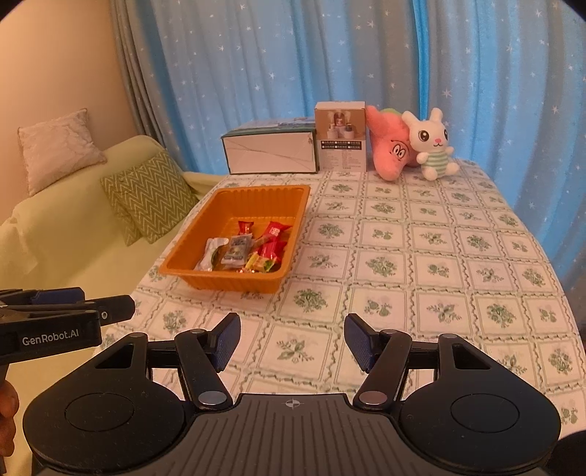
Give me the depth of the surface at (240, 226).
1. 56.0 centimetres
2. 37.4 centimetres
1
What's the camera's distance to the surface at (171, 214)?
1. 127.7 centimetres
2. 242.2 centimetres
1
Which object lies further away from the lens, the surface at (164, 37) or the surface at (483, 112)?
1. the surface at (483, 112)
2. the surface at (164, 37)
2
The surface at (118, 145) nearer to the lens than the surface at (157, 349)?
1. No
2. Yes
1
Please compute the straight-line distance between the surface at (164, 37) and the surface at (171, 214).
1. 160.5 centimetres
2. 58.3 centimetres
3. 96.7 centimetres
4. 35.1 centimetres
3
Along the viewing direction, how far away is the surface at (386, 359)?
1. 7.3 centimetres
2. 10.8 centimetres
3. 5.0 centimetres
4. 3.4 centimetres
1
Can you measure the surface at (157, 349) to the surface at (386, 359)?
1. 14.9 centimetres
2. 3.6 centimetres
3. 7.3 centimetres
3
